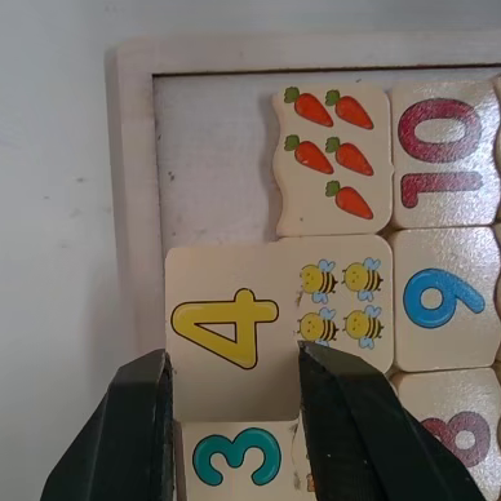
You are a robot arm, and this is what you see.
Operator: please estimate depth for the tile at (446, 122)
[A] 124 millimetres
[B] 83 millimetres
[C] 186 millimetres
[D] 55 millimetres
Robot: A
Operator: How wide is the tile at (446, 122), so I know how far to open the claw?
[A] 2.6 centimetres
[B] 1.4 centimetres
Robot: A
